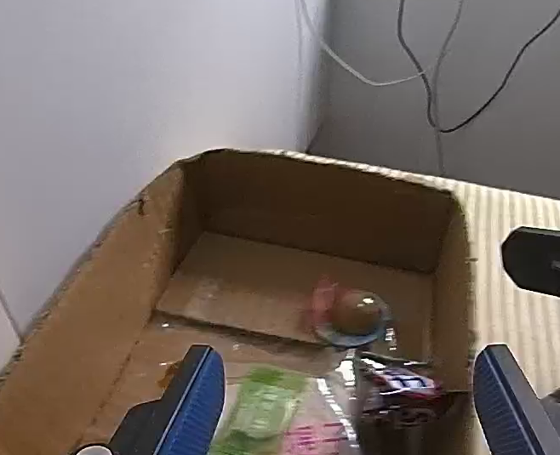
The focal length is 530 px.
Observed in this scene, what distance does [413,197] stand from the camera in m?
0.293

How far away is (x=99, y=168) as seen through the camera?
250mm

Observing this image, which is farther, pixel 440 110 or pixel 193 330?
pixel 440 110

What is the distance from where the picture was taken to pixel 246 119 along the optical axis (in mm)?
455

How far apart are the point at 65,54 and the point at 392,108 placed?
594mm

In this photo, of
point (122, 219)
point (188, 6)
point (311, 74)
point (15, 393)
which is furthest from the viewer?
point (311, 74)

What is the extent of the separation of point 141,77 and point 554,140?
2.053ft

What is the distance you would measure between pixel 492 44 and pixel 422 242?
0.457 m

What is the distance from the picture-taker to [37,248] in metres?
0.212

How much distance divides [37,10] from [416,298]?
0.250 meters

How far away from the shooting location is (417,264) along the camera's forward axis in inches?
12.41

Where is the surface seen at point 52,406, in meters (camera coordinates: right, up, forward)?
(-0.100, -0.076, 0.202)

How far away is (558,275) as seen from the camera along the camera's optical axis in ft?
0.409

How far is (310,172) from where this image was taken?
0.307m

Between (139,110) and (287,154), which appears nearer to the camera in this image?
(139,110)

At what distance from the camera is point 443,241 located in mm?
297

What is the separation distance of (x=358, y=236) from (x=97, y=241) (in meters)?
0.155

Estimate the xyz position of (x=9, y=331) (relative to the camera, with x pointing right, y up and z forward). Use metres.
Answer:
(-0.111, -0.042, 0.190)

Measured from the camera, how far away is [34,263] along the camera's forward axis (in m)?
0.211

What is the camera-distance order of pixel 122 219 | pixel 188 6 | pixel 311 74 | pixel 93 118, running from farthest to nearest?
pixel 311 74 → pixel 188 6 → pixel 122 219 → pixel 93 118

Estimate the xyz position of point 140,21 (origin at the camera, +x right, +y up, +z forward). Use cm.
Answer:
(-7.6, 10.6, 25.4)

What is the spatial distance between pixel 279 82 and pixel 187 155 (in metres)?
0.209
